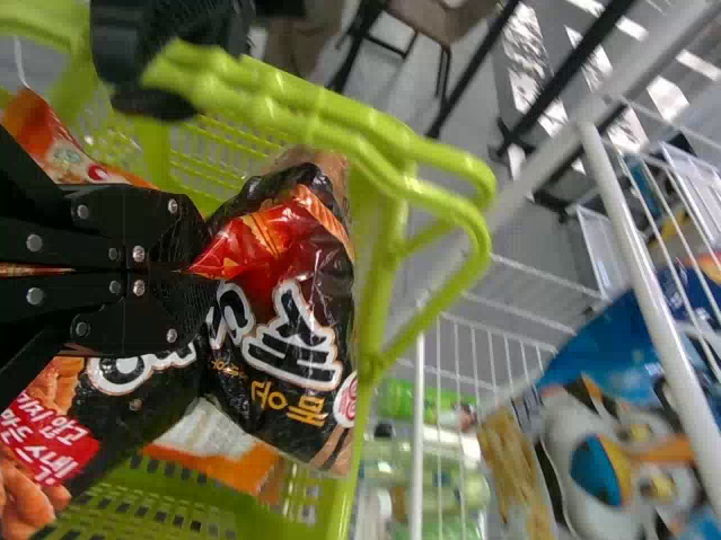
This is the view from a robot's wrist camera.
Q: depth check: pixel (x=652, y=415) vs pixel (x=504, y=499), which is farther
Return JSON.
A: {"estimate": "pixel (x=504, y=499)"}
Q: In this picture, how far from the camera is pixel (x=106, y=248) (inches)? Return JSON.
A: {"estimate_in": 4.6}
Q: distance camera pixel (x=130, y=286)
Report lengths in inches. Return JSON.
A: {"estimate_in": 4.9}
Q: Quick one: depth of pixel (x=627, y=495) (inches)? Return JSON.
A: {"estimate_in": 12.7}
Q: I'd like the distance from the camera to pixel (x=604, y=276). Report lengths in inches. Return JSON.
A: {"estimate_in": 69.3}
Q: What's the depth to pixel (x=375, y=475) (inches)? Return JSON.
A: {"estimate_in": 24.7}
